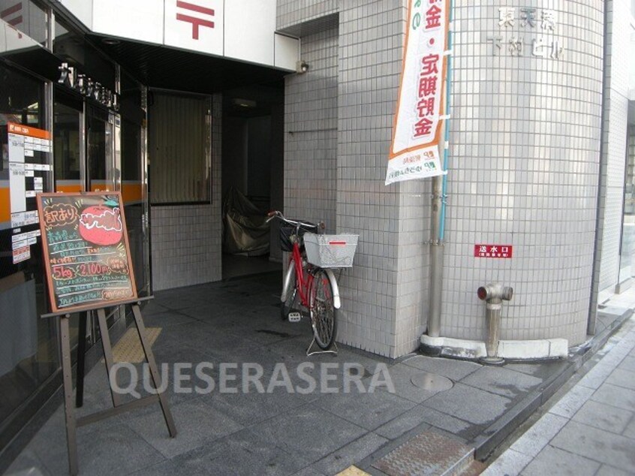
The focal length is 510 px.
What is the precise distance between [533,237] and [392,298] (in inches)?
64.6

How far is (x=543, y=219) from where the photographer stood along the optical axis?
5379mm

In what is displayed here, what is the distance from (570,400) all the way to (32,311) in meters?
4.78

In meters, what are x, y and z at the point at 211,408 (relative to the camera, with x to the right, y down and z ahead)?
(-0.86, 1.38, 4.16)

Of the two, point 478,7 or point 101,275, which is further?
point 478,7

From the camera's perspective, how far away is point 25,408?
3.70 m

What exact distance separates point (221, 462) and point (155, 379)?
2.41 ft

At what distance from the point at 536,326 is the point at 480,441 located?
2192 mm

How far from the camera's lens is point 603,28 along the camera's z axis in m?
5.74

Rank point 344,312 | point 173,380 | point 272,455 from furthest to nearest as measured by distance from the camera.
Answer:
point 344,312 > point 173,380 > point 272,455

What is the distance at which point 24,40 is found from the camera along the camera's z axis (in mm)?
3689

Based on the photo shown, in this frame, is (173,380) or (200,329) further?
(200,329)

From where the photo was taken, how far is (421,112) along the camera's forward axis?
15.3 ft

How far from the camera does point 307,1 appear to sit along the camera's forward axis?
19.8 feet

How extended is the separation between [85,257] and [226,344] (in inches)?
99.7

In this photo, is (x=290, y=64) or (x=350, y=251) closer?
(x=350, y=251)

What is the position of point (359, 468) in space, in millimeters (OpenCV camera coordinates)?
(280, 1517, 3369)

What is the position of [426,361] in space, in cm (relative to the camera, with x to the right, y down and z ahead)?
(112, 127, 526)

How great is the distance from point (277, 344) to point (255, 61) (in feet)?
11.2

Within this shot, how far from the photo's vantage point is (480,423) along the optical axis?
13.2ft

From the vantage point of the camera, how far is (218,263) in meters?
8.87

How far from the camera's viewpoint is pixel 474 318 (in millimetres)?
5418

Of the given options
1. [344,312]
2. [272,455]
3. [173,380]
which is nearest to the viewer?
[272,455]
